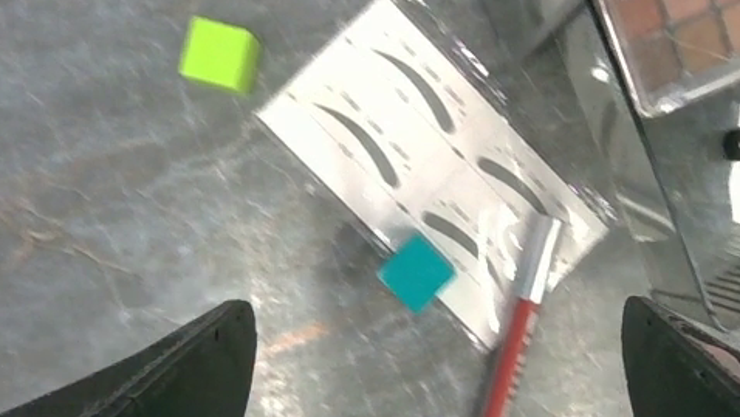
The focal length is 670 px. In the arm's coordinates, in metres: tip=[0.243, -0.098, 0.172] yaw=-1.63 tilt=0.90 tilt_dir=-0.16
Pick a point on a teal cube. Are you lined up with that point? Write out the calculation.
Teal cube: at (415, 273)
Where the gripper would land if lowered straight down: (399, 280)
Offset right in the picture ≈ 0.007 m
Offset up in the picture ≈ 0.003 m
Picture right, in the arm's axes = (cos(yaw), sin(yaw)) = (cos(-1.63), sin(-1.63)) = (-0.059, -0.998)
Picture up, in the arm's axes = (-sin(yaw), cos(yaw)) = (0.998, -0.059)
Move = offset right × picture right + offset up × picture up = 0.007 × (-0.059, -0.998) + 0.003 × (0.998, -0.059) = (0.003, -0.007) m
Target = tip + move = (0.243, -0.098) + (0.003, -0.007) = (0.246, -0.105) m
Distance to move = √(0.003² + (-0.007)²) = 0.008 m
Lined up (within 0.02 m)? 0.008 < 0.02, so yes
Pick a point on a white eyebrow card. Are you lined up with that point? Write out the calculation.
White eyebrow card: at (398, 152)
Where the gripper would land if lowered straight down: (399, 280)
Offset right in the picture ≈ 0.002 m
Offset up in the picture ≈ 0.058 m
Picture right, in the arm's axes = (cos(yaw), sin(yaw)) = (cos(-1.63), sin(-1.63)) = (-0.059, -0.998)
Picture up, in the arm's axes = (-sin(yaw), cos(yaw)) = (0.998, -0.059)
Move = offset right × picture right + offset up × picture up = 0.002 × (-0.059, -0.998) + 0.058 × (0.998, -0.059) = (0.058, -0.005) m
Target = tip + move = (0.243, -0.098) + (0.058, -0.005) = (0.301, -0.103) m
Distance to move = √(0.058² + (-0.005)²) = 0.058 m
Lined up (within 0.02 m)? 0.058 ≥ 0.02, so no
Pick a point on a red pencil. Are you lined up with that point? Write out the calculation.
Red pencil: at (503, 394)
Where the gripper would land if lowered straight down: (399, 280)
Offset right in the picture ≈ 0.047 m
Offset up in the picture ≈ -0.053 m
Picture right, in the arm's axes = (cos(yaw), sin(yaw)) = (cos(-1.63), sin(-1.63)) = (-0.059, -0.998)
Picture up, in the arm's axes = (-sin(yaw), cos(yaw)) = (0.998, -0.059)
Move = offset right × picture right + offset up × picture up = 0.047 × (-0.059, -0.998) + (-0.053) × (0.998, -0.059) = (-0.056, -0.044) m
Target = tip + move = (0.243, -0.098) + (-0.056, -0.044) = (0.187, -0.142) m
Distance to move = √((-0.056)² + (-0.044)²) = 0.071 m
Lined up (within 0.02 m)? 0.071 ≥ 0.02, so no
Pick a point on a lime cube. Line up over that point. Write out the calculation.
Lime cube: at (219, 56)
Where the gripper would land if lowered straight down: (399, 280)
Offset right in the picture ≈ -0.074 m
Offset up in the picture ≈ 0.094 m
Picture right, in the arm's axes = (cos(yaw), sin(yaw)) = (cos(-1.63), sin(-1.63)) = (-0.059, -0.998)
Picture up, in the arm's axes = (-sin(yaw), cos(yaw)) = (0.998, -0.059)
Move = offset right × picture right + offset up × picture up = -0.074 × (-0.059, -0.998) + 0.094 × (0.998, -0.059) = (0.098, 0.068) m
Target = tip + move = (0.243, -0.098) + (0.098, 0.068) = (0.341, -0.030) m
Distance to move = √(0.098² + 0.068²) = 0.119 m
Lined up before moving (within 0.02 m)? 0.119 ≥ 0.02, so no
